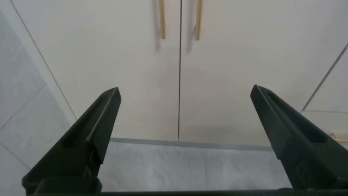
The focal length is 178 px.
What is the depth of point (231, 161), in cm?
76.4
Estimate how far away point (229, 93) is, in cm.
52.7
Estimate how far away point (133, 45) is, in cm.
44.3
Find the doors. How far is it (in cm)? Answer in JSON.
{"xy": [245, 65], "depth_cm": 46.1}
